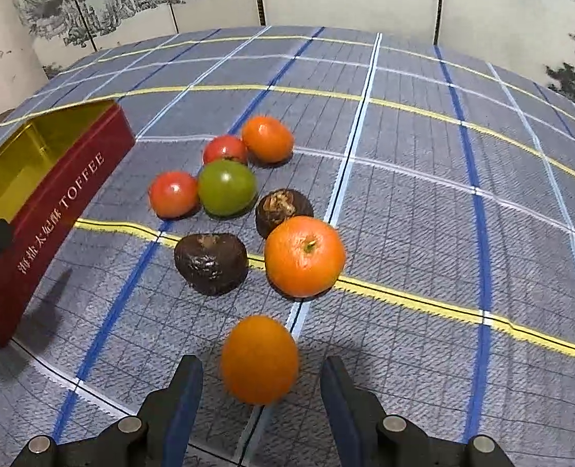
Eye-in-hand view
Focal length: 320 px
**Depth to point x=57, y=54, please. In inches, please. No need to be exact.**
The camera is 47 inches from point x=57, y=54.

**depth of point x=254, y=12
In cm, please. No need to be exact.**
The camera is 80 centimetres from point x=254, y=12.

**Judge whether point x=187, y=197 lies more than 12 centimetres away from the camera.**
Yes

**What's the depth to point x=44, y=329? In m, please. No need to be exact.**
Point x=44, y=329 sits about 0.16 metres away.

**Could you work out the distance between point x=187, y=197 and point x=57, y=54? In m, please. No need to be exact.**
I get 1.83 metres.

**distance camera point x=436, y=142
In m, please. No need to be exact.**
It's about 0.25 metres away.

